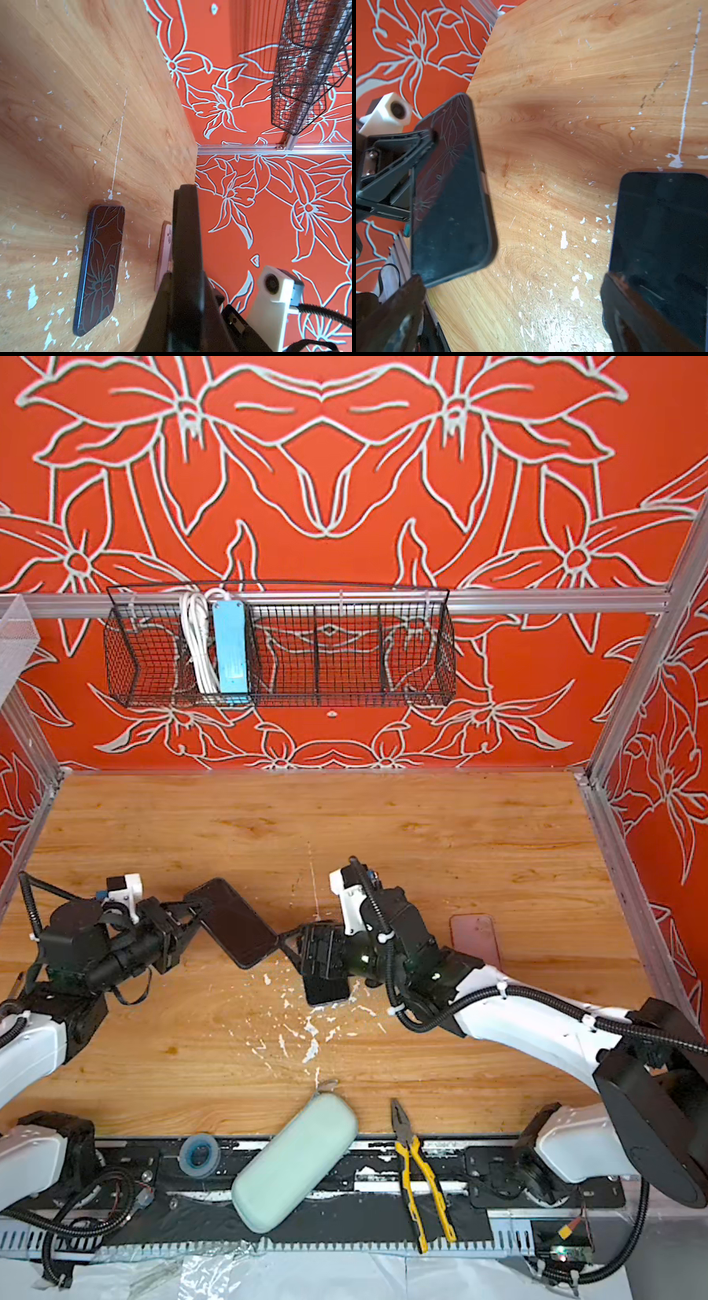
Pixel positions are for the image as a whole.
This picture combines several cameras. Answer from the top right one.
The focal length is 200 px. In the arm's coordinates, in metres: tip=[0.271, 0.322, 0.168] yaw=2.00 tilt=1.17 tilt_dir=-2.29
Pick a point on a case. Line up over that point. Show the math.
Case: at (448, 198)
Where the gripper would land: (621, 286)
Offset right in the image ~ -0.058 m
Offset up in the image ~ 0.055 m
Image right, in the arm's axes = (cos(yaw), sin(yaw)) = (cos(2.00), sin(2.00)) = (-0.416, 0.909)
Image up, in the arm's axes = (-sin(yaw), cos(yaw)) = (-0.909, -0.416)
Move = offset right * image right + offset up * image up = -0.058 * (-0.416, 0.909) + 0.055 * (-0.909, -0.416) = (-0.026, -0.076) m
Target = tip + move = (0.271, 0.322) + (-0.026, -0.076) = (0.245, 0.246) m
Length of the move = sqrt((-0.026)**2 + (-0.076)**2) = 0.080 m
Lined up to begin with (within 0.02 m)? 0.080 >= 0.02, so no
